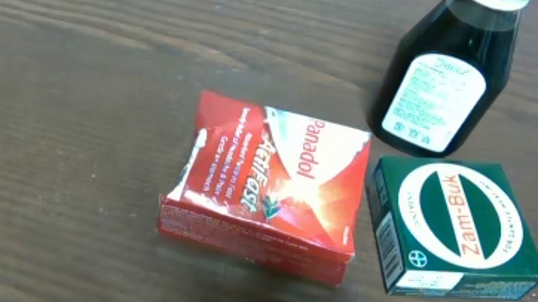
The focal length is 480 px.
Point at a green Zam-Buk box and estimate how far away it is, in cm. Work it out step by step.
Location: (458, 252)
Opposite edges: (374, 225), (527, 231)
Size in the image = sqrt((527 - 374)^2 + (231 - 225)^2) = 153 px
True size: about 6.6 cm
Depth = focal length * true size / size in the image = 480 * 6.6 / 153 = 20.7 cm
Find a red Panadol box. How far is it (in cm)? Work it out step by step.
Location: (263, 200)
Opposite edges: (188, 162), (356, 210)
Size in the image = sqrt((356 - 188)^2 + (210 - 162)^2) = 175 px
True size: about 7.6 cm
Depth = focal length * true size / size in the image = 480 * 7.6 / 175 = 20.8 cm
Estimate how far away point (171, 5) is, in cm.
32.9
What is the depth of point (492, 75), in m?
0.22
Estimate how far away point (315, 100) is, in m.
0.29
